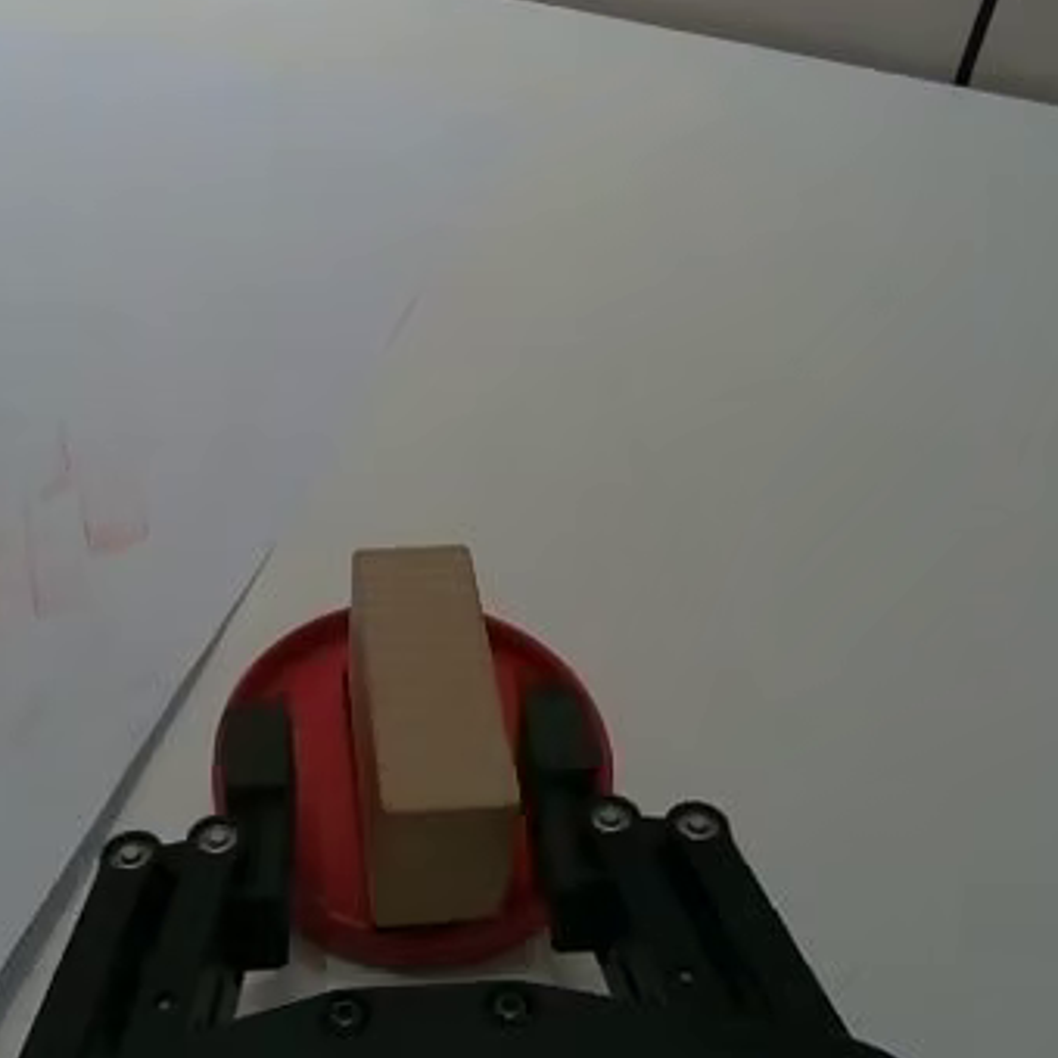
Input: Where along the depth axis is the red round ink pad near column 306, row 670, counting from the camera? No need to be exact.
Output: 21 centimetres.
